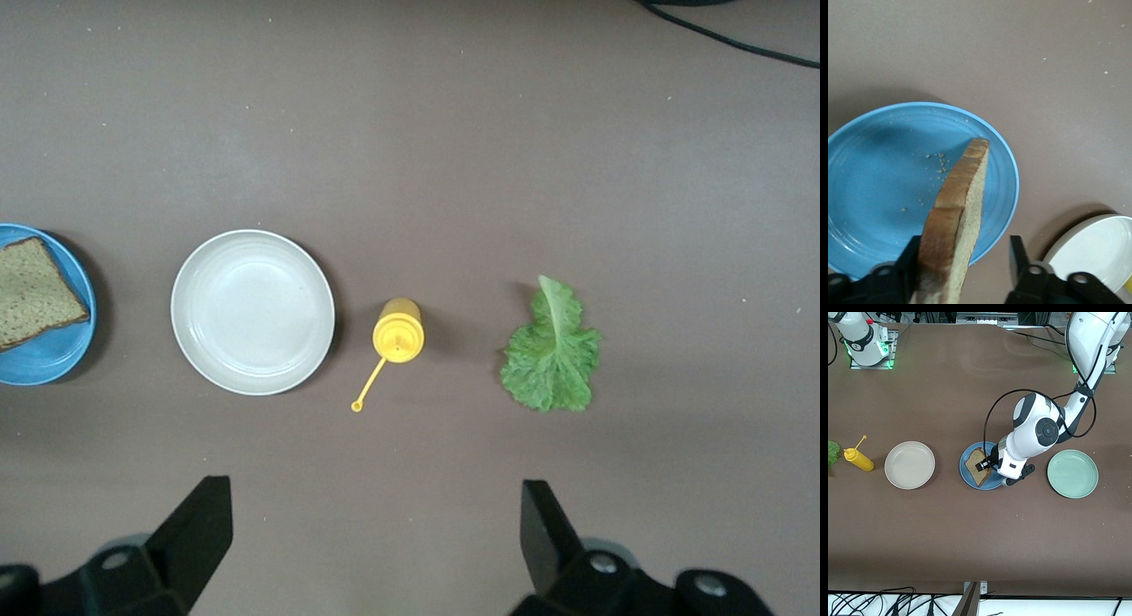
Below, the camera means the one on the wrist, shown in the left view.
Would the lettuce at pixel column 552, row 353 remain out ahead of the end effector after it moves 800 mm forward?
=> no
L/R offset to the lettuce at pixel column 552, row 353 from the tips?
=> 18 cm to the right
